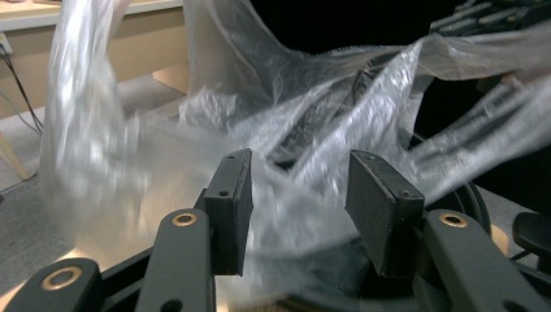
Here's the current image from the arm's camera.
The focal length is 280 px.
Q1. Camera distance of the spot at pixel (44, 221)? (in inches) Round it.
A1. 49in or so.

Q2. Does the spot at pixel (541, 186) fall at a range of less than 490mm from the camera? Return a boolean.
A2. false

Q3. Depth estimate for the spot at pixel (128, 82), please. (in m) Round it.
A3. That's 2.31m.

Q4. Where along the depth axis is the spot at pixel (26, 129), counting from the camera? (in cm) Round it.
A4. Roughly 171cm.

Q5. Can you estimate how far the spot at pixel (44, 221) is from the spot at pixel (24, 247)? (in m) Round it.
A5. Best guess: 0.13m.

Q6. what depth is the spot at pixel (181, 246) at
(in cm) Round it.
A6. Depth: 6cm.

